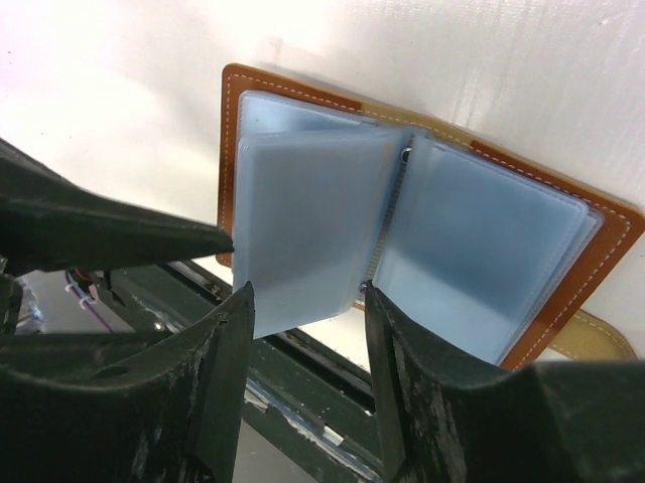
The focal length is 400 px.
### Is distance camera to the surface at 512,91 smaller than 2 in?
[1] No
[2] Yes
[1]

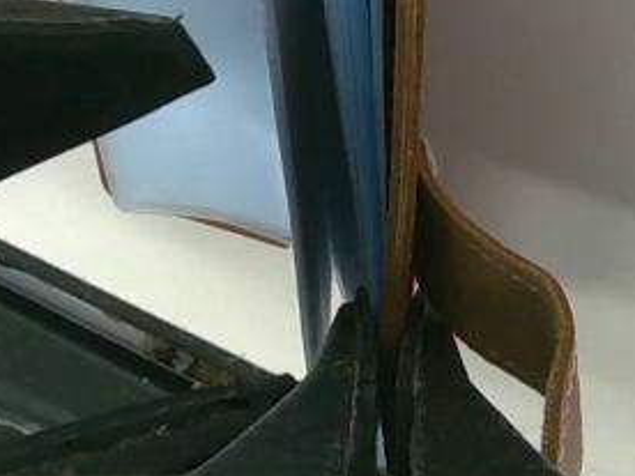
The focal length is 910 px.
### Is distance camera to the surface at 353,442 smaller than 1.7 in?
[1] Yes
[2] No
[2]

